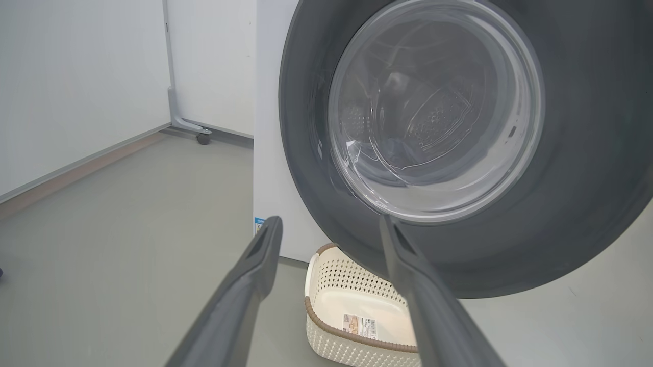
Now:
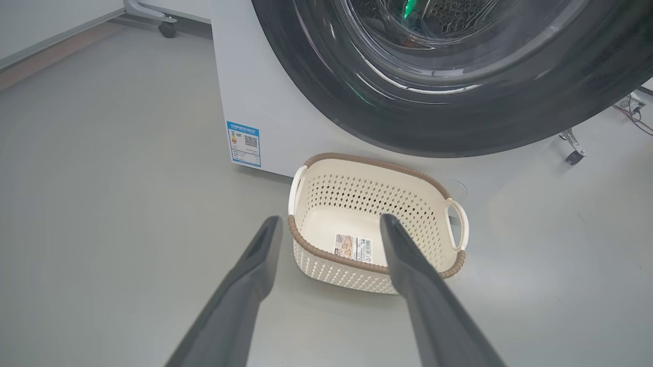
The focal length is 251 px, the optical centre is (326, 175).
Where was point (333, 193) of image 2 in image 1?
[340, 276]
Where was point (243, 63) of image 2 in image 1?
[272, 175]
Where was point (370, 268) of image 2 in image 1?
[375, 344]
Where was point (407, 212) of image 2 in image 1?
hidden
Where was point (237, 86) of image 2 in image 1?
[265, 191]
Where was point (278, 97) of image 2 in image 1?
[296, 198]
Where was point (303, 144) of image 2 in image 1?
[314, 233]
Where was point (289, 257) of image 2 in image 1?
[303, 336]
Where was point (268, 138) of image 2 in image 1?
[286, 229]
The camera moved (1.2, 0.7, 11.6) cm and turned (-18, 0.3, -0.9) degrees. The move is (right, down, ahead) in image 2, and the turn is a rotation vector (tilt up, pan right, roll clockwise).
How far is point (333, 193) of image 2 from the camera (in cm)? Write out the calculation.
Match in image 1: (340, 276)
Lens distortion: small
Corrected for the turn = (340, 276) rotated by (18, -0.3, 0.9) degrees = (337, 192)
Disparity in x = 337 - 333 = 4 px, too small to triangulate
Estimated depth ≈ 49.0 cm
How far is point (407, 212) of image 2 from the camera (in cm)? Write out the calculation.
Match in image 1: hidden, so can't triangulate
Estimated depth ≈ 48.6 cm
